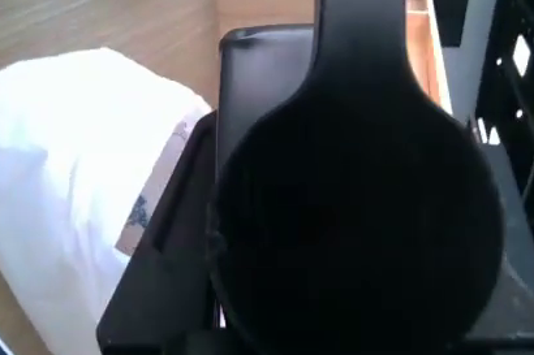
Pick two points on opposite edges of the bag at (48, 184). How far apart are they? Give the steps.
True span ≈ 19.8 cm
Endpoints: (8, 282), (105, 48)
Span in the image = √((105 − 8)² + (282 − 48)²) = 253 px
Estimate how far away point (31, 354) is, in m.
0.407
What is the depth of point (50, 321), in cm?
33.2
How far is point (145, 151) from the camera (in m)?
0.297
